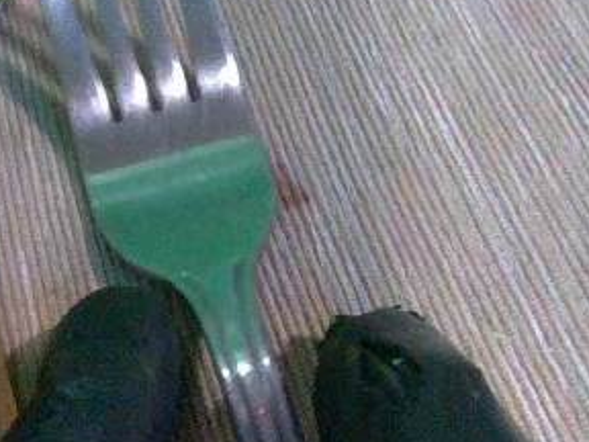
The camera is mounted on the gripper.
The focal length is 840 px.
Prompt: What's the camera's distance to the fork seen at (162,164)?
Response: 113 mm

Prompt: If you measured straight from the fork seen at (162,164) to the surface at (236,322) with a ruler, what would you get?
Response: 25 mm

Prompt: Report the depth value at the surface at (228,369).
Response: 100 mm

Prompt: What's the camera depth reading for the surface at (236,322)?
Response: 103 mm

